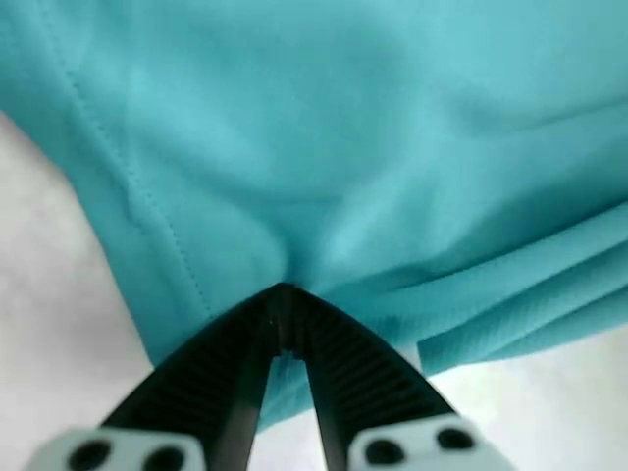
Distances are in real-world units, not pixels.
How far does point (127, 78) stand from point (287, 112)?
0.04 metres

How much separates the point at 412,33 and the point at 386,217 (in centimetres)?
4.6

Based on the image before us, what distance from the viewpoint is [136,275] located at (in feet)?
0.40

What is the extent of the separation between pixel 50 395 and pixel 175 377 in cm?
6.7

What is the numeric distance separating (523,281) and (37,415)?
0.490ft

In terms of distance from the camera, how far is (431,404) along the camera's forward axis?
85 mm

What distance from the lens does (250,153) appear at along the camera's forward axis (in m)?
0.11

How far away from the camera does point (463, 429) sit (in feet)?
0.25

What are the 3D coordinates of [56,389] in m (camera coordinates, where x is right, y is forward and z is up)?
(-0.076, 0.132, -0.045)

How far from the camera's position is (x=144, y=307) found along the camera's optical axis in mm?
122

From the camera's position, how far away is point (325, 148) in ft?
0.37

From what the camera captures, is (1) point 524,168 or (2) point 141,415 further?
(1) point 524,168

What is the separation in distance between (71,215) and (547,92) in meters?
0.13

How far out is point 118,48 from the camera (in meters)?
0.10

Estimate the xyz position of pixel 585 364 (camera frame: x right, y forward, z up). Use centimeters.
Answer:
(7.3, 11.9, -3.5)

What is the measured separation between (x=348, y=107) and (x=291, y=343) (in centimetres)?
6.4

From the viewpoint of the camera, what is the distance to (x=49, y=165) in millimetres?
112

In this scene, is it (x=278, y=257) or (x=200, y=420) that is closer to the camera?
(x=200, y=420)

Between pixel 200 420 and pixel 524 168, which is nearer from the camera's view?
pixel 200 420

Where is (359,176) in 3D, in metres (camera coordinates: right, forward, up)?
(0.012, 0.116, 0.016)

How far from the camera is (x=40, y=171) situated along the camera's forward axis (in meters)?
0.11
